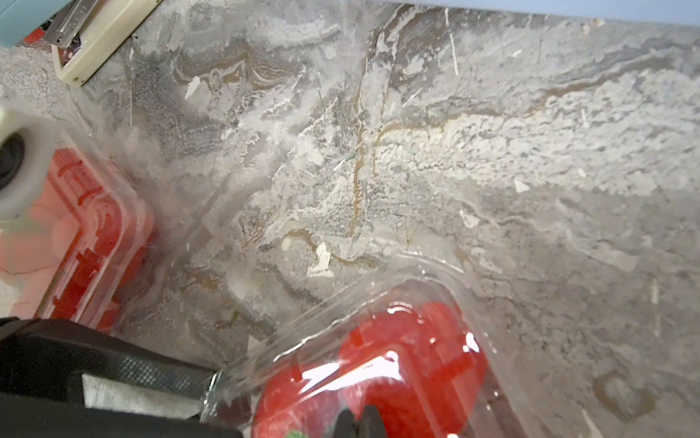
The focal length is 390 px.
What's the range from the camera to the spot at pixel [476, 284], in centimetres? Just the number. 13.2
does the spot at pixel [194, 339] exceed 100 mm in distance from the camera Yes.
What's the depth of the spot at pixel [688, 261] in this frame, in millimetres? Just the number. 106
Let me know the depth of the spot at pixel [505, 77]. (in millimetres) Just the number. 135
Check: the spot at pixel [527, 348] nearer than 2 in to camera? No.
